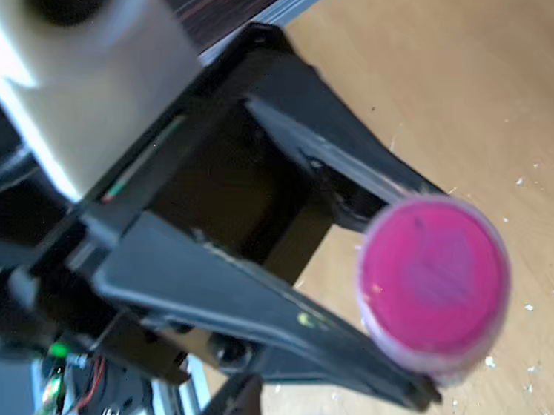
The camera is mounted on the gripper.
depth from camera for the point at (242,177)
(in inches)
~6.5 in

the camera and the point at (35,142) less than 13 in apart? Return a boolean.
True

Could you estimate how far the point at (248,388) is from the camera? (in inches)
~3.9 in

